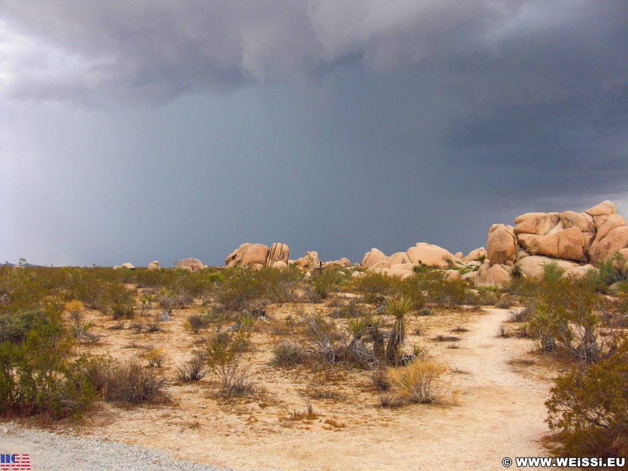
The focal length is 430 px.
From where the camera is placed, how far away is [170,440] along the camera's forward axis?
651 centimetres

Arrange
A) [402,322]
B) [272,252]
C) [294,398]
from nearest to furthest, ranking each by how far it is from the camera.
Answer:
[294,398] → [402,322] → [272,252]

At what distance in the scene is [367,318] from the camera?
12039mm

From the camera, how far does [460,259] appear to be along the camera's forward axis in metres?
59.3

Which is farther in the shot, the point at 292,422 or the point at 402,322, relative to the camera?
the point at 402,322

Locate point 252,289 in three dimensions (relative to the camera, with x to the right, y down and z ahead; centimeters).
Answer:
(-322, 286, 2258)

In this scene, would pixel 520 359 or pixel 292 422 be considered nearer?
pixel 292 422

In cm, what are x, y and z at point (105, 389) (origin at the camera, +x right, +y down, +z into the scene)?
(-408, 302, 838)

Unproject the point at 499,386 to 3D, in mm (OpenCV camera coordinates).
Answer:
(4215, 3434, 9727)

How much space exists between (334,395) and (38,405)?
5389 millimetres

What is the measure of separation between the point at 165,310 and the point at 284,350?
10992 mm

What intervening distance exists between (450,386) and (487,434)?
9.56ft

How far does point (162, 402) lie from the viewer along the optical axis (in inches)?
328

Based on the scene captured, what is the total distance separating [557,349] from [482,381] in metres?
3.38

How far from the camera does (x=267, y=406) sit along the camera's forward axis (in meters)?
8.23

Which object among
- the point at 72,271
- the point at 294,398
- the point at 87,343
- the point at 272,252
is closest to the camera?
the point at 294,398

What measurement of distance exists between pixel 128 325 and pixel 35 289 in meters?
4.02

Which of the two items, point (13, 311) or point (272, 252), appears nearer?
point (13, 311)

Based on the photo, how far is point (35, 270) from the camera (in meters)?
34.4

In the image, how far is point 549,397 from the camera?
8.75 meters

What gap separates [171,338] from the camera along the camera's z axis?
14906 mm

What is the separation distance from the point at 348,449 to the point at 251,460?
55.0 inches

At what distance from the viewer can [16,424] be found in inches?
276
